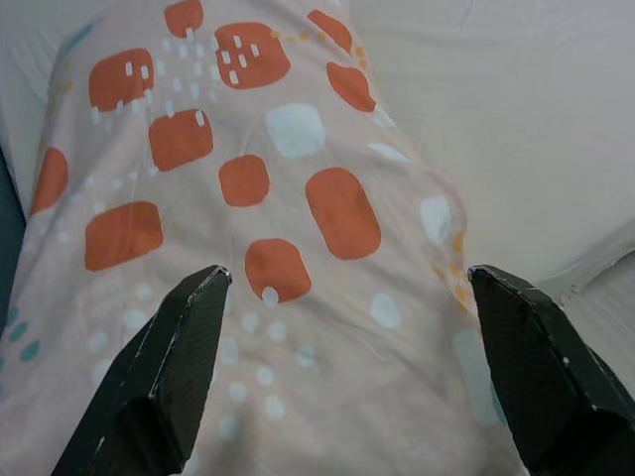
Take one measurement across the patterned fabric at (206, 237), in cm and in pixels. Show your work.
Actual size ≈ 34.4 cm
Endpoints: (26, 237), (462, 237)
Size in the image = 462 − 26 = 436 px
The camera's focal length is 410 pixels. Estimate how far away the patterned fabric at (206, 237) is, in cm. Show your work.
Distance from the camera = focal length × actual size / size in the image = 410 × 34.4 / 436 = 32.3 cm
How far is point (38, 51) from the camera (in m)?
0.552
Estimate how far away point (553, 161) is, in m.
0.466
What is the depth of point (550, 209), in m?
0.436
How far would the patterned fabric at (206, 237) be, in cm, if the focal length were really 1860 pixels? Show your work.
Distance from the camera = focal length × actual size / size in the image = 1860 × 34.4 / 436 = 146.8 cm
